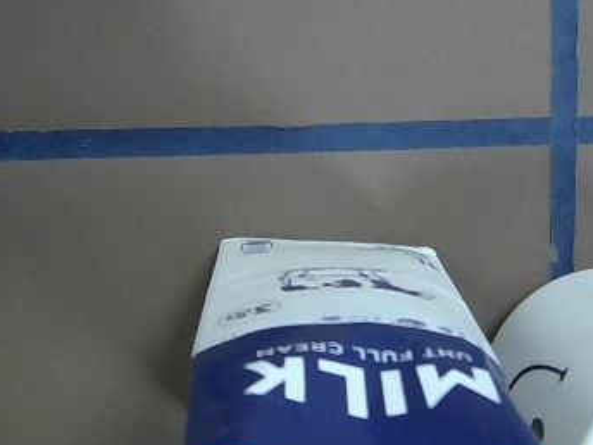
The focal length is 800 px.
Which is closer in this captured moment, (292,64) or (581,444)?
(581,444)

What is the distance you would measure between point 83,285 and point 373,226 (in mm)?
102

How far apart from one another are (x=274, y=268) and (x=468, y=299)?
0.09 meters

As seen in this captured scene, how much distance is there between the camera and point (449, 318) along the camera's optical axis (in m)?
0.21

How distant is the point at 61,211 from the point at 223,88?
0.225 feet

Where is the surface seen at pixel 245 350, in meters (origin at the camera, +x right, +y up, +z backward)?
(-0.012, -0.030, -0.192)

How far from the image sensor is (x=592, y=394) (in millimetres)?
213

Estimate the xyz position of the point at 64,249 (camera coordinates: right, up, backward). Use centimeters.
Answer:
(-7.9, -0.9, -27.4)

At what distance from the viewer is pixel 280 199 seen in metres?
0.28

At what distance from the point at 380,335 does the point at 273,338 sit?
2.6 centimetres

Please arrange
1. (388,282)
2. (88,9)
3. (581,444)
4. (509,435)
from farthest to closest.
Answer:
(88,9) → (388,282) → (581,444) → (509,435)

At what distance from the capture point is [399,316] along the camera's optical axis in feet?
0.67

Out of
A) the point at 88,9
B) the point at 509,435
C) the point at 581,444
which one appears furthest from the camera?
the point at 88,9

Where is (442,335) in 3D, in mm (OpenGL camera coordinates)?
(35, -27, -197)

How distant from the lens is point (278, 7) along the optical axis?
26.5 cm

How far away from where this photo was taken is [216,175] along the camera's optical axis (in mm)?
274

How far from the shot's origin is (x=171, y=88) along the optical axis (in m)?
0.27

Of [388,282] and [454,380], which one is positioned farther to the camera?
[388,282]

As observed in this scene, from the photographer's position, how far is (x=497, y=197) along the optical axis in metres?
0.28

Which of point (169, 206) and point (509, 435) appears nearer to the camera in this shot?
point (509, 435)

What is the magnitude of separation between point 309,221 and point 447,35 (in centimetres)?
8.0

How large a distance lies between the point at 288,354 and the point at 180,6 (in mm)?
132

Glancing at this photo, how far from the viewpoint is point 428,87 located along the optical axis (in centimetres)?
27.4
